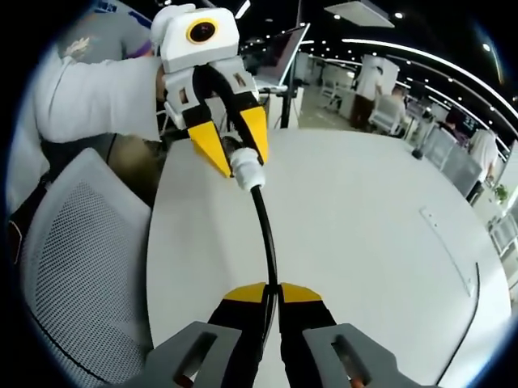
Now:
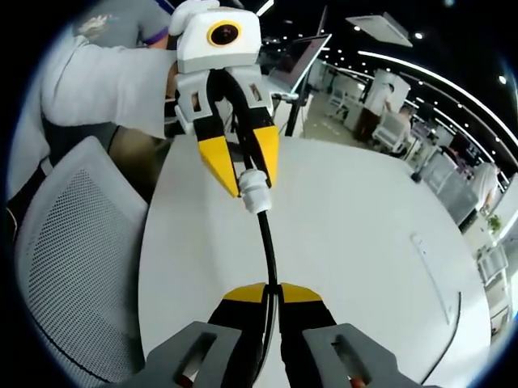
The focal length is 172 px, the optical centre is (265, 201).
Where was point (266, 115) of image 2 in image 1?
[252, 98]
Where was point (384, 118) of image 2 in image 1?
[378, 102]
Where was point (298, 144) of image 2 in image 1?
[292, 134]
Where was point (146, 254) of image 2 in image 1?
[153, 255]
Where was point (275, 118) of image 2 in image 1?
[269, 113]
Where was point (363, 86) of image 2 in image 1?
[352, 74]
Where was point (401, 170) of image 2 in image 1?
[401, 148]
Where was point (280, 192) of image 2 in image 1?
[281, 181]
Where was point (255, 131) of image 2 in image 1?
[242, 113]
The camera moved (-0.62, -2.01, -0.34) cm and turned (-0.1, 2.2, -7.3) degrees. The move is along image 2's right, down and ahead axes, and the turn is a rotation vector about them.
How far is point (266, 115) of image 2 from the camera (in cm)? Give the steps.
Match in image 1: (252, 98)
Lens distortion: too large to triangulate
Depth by eye ≈ 13.4 cm
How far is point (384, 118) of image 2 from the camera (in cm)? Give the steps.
Match in image 1: (378, 102)
Lens distortion: too large to triangulate
Depth by eye ≈ 212.4 cm
